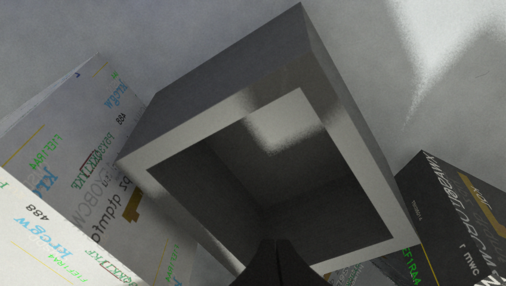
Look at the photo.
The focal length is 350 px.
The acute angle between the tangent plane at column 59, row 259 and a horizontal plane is 0°.
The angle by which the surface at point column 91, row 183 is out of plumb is 0°.
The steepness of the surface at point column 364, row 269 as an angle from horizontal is 90°.
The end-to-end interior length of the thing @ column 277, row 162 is 8.2 cm.
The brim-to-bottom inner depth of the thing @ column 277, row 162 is 4.9 cm.
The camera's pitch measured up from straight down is 35°.
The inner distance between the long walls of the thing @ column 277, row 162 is 6.6 cm.
